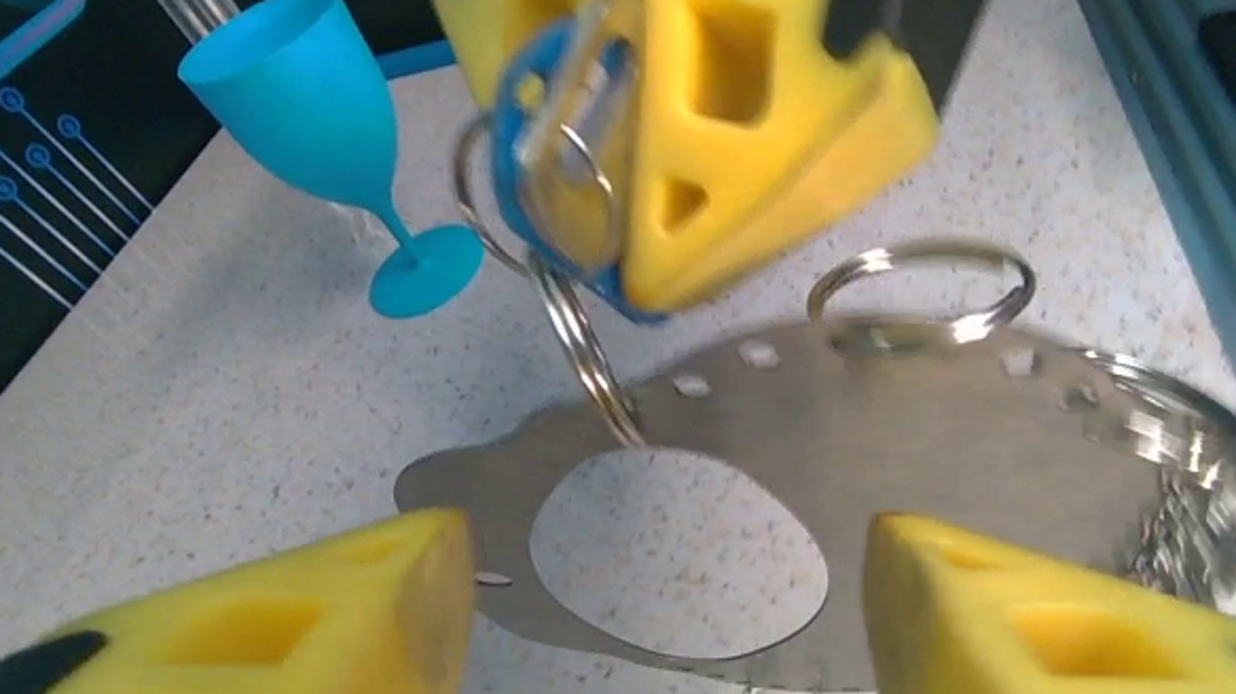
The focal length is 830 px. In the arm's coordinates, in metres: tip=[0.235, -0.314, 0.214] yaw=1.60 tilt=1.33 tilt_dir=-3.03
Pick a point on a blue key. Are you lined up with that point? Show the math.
Blue key: pixel (547, 161)
Going straight down, the gripper lands: below the image
Gap right in the image ≈ 0.001 m
Gap up in the image ≈ 0.023 m
Image right, in the arm's axes = (cos(yaw), sin(yaw)) = (cos(1.60), sin(1.60)) = (-0.029, 1.000)
Image up, in the arm's axes = (-sin(yaw), cos(yaw)) = (-1.000, -0.029)
Move = gap right × image right + gap up × image up = 0.001 × (-0.029, 1.000) + 0.023 × (-1.000, -0.029) = (-0.023, 0.000) m
New position = tip + move = (0.235, -0.314) + (-0.023, 0.000) = (0.212, -0.314) m
Length of the move = √((-0.023)² + 0.000²) = 0.023 m
Lined up (within 0.02 m)? 0.023 ≥ 0.02, so no
